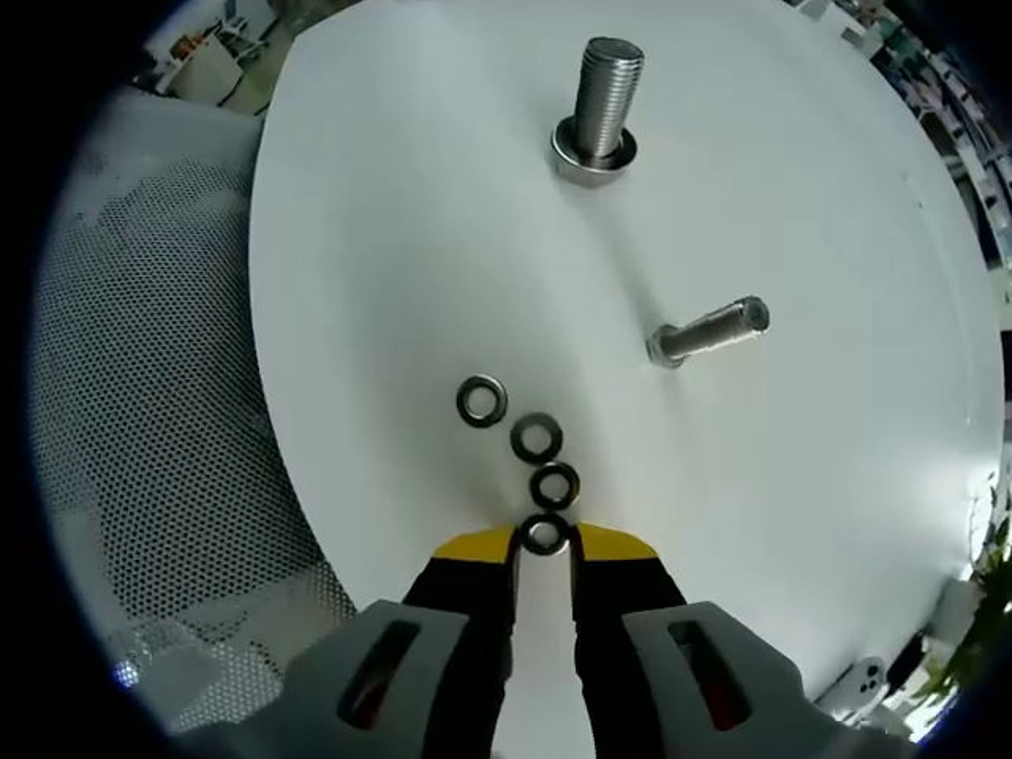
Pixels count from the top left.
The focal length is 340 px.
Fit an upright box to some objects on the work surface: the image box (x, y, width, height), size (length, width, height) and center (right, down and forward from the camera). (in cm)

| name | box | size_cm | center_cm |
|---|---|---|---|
| silver metal bolt | [647, 296, 123, 72] | [1.5, 1.1, 6.2] | [5.9, -1.4, 9.2] |

